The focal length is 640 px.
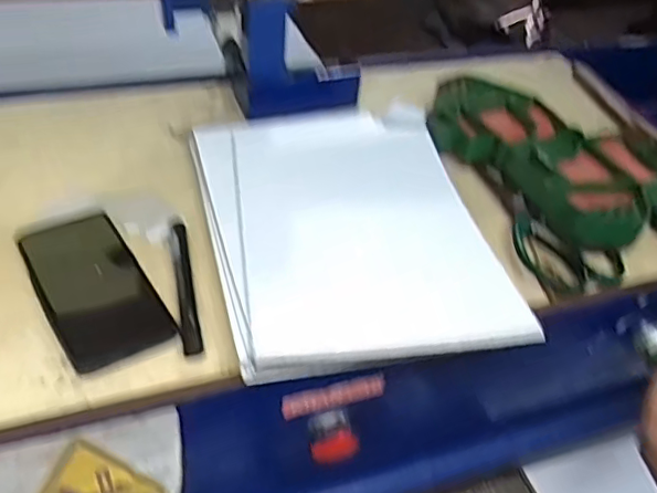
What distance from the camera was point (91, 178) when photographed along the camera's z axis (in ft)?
1.97

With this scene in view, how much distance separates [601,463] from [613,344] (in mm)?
214

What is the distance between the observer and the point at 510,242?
0.56 meters

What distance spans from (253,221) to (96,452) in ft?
0.70

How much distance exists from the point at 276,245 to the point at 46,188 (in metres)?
0.23

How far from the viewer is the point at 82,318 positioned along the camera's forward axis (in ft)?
1.54

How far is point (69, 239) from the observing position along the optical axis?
0.52 metres

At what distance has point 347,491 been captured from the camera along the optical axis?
1.929ft

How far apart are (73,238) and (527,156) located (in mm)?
420

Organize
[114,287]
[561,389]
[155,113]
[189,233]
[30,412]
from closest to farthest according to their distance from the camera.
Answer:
[30,412] < [114,287] < [189,233] < [561,389] < [155,113]

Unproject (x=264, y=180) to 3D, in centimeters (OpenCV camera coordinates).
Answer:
(-5.8, -5.9, 57.5)

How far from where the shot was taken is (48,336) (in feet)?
1.52

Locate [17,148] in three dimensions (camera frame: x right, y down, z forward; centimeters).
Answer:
(-30.0, -9.4, 61.6)

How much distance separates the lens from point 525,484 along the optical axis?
0.71 m

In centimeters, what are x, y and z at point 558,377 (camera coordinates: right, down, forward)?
(21.6, 12.3, 59.8)

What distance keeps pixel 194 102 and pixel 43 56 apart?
104.1cm

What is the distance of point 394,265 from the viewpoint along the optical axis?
50.1cm

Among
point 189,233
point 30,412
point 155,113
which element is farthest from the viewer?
point 155,113

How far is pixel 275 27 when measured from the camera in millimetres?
643

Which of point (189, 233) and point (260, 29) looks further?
point (260, 29)

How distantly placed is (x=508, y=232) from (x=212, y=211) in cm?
26.3

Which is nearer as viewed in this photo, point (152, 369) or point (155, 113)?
point (152, 369)

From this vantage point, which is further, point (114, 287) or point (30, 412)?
point (114, 287)
